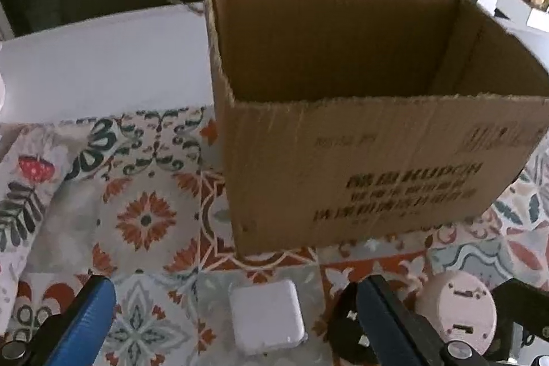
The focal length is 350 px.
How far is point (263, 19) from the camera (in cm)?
25.1
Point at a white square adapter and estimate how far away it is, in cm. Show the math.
Position in the image: (267, 324)
Opposite edges: (232, 322), (301, 312)
Span in pixels = √((301 - 232)² + (322 - 312)²) = 70 px
True span ≈ 4.4 cm
Depth = focal length × true span / span in pixels = 350 × 4.4 / 70 = 22.0 cm
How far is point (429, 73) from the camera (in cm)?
30.4
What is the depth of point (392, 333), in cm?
8.4
